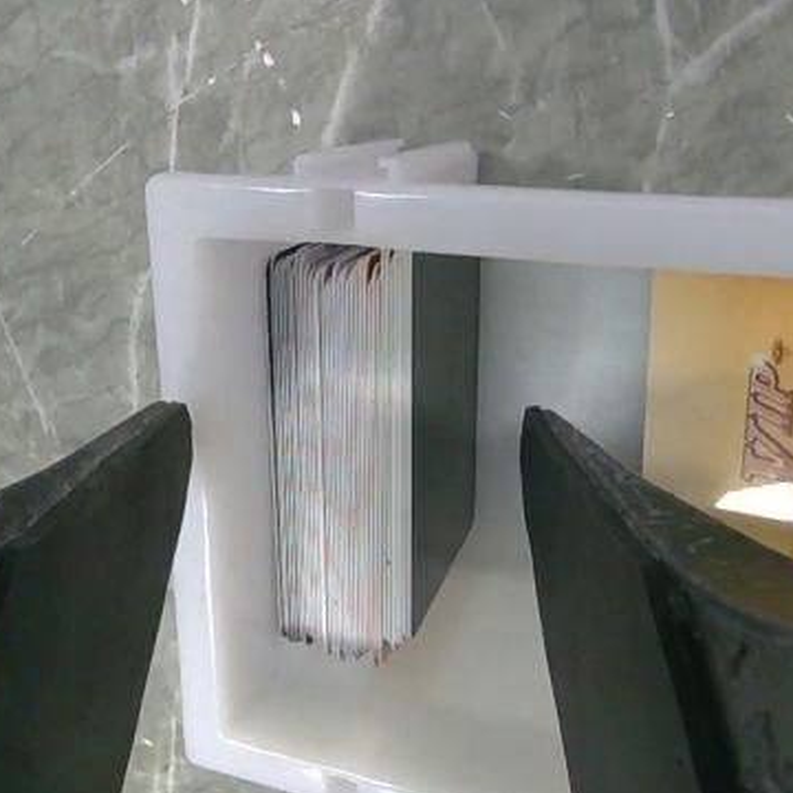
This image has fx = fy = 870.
Question: What advance is still needed to bring the fingertips level with the gold-yellow card?
Answer: That'd be 2.7 centimetres.

Question: you're the gripper. is the white plastic tray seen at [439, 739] less than 9 centimetres from your fingertips?
Answer: Yes

Question: Say whether the arm needs to shift left or right to align with the gold-yellow card.
Answer: It's right for the gold-yellow card.

